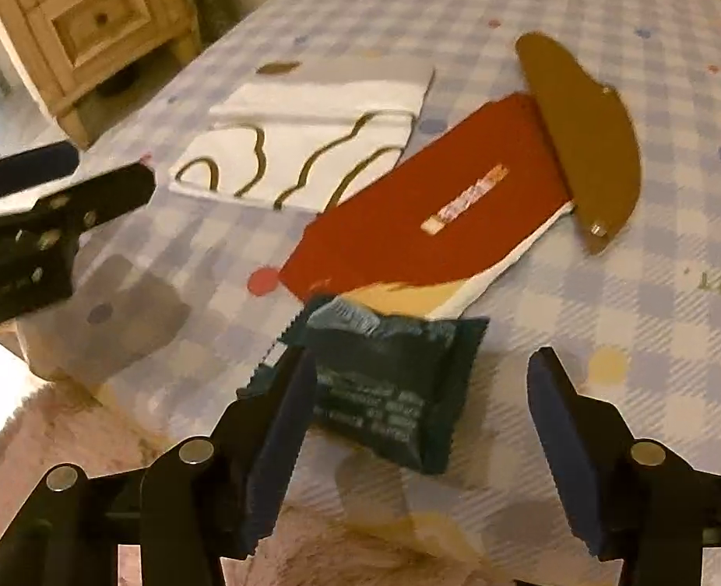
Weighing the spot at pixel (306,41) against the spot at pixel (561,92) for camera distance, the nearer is the spot at pixel (561,92).
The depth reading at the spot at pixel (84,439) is 7.0 inches.
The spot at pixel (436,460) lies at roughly 5.3 inches from the camera.
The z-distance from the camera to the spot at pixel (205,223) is 8.9 inches.
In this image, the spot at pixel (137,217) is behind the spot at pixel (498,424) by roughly 3.6 inches.
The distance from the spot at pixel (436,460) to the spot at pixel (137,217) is 7.8 inches.
